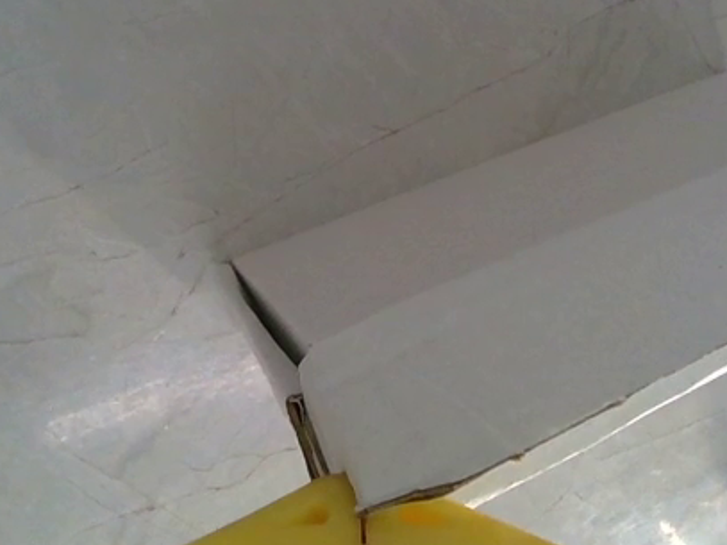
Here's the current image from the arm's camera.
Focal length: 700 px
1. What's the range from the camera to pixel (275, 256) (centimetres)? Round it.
20cm
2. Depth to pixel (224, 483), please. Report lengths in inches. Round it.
10in
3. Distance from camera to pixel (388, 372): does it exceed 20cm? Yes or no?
No
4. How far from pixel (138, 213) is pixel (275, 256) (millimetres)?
42mm
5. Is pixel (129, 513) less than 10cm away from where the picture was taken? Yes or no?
No
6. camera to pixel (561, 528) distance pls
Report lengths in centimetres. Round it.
31cm
